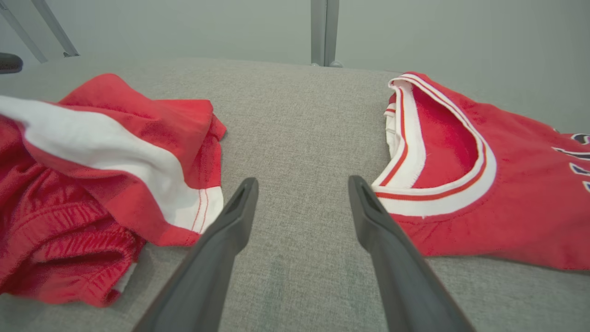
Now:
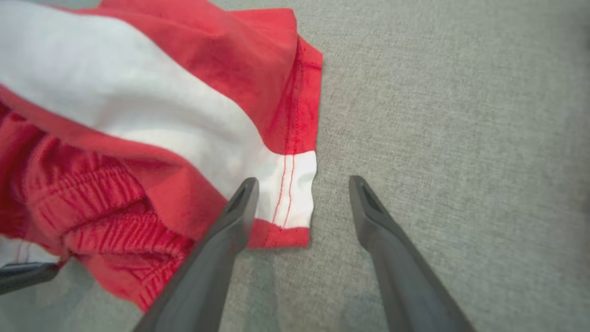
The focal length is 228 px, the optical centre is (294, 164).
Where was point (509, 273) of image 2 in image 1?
[327, 245]
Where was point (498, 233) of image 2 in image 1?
[323, 224]
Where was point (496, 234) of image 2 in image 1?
[322, 224]
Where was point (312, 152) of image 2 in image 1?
[218, 187]
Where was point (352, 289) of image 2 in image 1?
[238, 269]
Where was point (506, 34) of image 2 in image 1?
[341, 117]
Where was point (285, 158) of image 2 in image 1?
[199, 191]
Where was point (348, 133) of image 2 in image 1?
[244, 175]
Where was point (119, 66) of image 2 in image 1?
[97, 133]
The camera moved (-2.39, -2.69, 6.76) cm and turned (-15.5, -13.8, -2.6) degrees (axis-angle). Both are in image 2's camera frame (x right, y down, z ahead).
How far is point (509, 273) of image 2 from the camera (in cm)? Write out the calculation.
Same point in image 1: (327, 245)
Lens distortion: too large to triangulate
Estimated depth ≈ 8.2 cm
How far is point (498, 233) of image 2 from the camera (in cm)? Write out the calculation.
Same point in image 1: (323, 224)
Lens distortion: too large to triangulate
Estimated depth ≈ 8.8 cm
